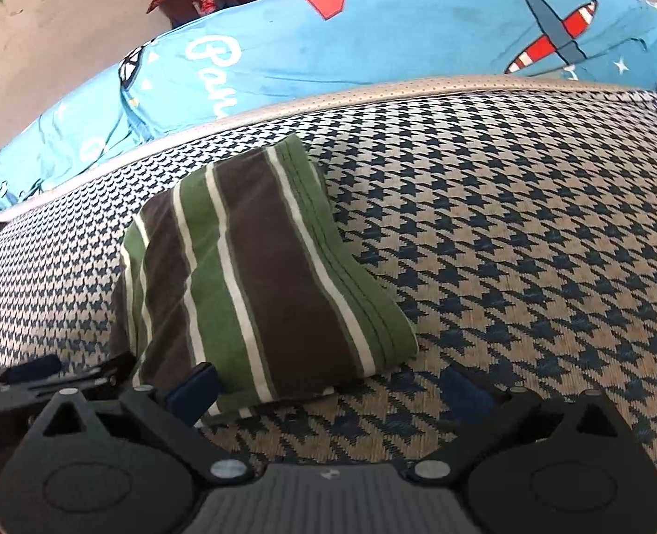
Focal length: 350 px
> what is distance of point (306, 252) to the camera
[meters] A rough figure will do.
Roughly 0.20 m.
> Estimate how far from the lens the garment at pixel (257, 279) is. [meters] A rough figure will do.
The depth is 0.18 m.
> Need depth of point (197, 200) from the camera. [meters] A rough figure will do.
The depth is 0.23 m.
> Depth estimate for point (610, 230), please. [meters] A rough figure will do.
I'd estimate 0.18 m.
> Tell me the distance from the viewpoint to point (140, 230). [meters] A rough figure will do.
It's roughly 0.25 m from the lens.
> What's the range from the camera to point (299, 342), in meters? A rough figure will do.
It's 0.16 m away.
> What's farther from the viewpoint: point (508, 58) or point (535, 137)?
Point (508, 58) is the more distant one.
